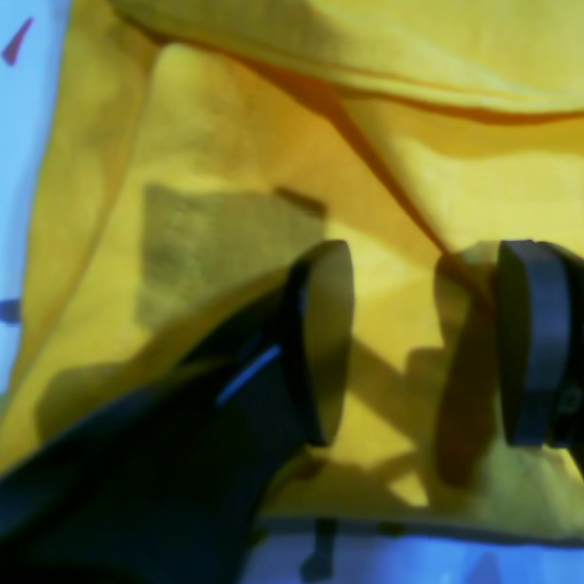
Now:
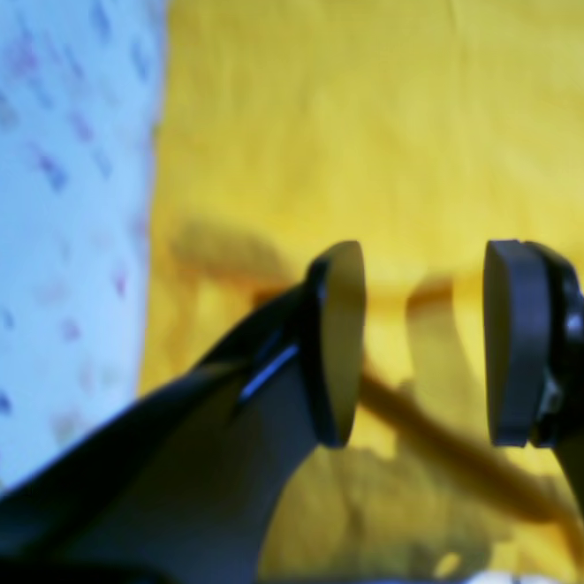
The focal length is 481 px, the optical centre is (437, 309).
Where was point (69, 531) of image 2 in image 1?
on the gripper
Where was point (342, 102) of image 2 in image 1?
out of view
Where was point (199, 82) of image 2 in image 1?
out of view
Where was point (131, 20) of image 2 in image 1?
out of view
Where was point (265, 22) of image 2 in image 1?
out of view
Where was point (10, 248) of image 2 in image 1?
out of view
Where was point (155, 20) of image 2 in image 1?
out of view
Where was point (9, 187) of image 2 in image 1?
out of view
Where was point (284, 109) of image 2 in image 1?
out of view
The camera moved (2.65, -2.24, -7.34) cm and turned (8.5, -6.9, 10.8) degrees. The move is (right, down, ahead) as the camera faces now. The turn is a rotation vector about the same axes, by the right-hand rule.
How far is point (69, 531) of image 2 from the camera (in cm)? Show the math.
In image 1: it moves with the camera, so can't triangulate
Depth by eye: about 4.8 cm
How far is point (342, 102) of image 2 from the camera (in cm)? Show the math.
In image 1: out of view, so can't triangulate
Depth by eye: about 22.5 cm
